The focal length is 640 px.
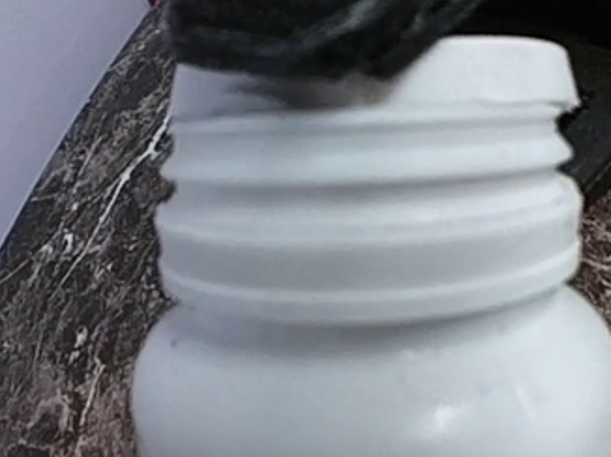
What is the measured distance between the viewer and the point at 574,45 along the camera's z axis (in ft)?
0.388

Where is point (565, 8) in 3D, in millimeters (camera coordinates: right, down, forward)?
(51, -45, 116)

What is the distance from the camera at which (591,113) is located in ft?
0.355

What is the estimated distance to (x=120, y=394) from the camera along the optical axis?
371 millimetres

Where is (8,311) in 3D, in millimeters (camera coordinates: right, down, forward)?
(-242, 64, 482)

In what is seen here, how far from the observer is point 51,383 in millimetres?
406

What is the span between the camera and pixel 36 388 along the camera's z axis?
0.409 m

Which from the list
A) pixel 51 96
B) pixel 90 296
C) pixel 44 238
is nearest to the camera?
pixel 90 296

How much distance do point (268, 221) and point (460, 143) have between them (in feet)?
0.054

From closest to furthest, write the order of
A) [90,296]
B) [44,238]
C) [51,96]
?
1. [90,296]
2. [44,238]
3. [51,96]

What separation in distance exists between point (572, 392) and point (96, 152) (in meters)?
0.559

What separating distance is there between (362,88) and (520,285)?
0.021m

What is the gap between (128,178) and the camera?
0.509m

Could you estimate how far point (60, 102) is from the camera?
654 millimetres

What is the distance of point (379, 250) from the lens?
0.048 meters

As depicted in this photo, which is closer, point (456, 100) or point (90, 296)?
point (456, 100)

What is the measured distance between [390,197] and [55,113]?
0.667 meters

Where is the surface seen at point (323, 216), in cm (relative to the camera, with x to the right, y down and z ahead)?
(0.1, -0.1, 4.9)

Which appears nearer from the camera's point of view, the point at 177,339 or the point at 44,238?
the point at 177,339

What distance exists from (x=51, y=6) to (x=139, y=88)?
6.50 inches

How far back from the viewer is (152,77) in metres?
0.603

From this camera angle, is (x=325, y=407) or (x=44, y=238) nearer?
(x=325, y=407)
